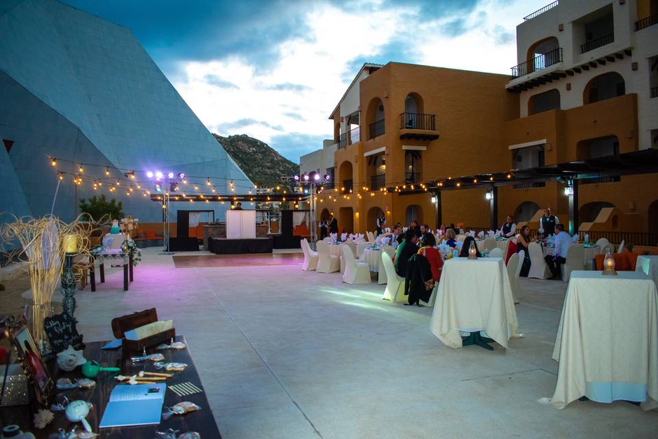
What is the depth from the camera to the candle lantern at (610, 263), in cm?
328.5
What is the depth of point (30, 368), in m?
1.992
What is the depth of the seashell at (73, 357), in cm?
237.9
